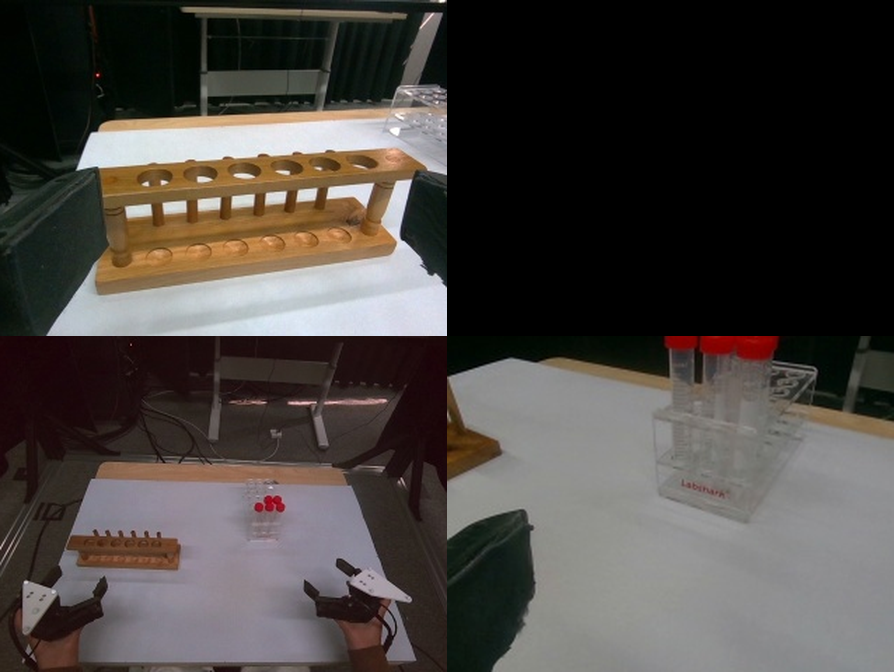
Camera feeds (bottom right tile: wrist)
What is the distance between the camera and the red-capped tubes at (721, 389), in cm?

Maybe 26.0cm.

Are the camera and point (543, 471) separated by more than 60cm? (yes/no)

no

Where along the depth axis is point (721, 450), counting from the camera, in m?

Roughly 0.268m from the viewpoint.

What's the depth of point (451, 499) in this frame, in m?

Depth: 0.323m.

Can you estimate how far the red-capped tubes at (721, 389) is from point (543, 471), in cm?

Close to 18.5cm.

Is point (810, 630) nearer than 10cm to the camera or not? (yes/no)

no

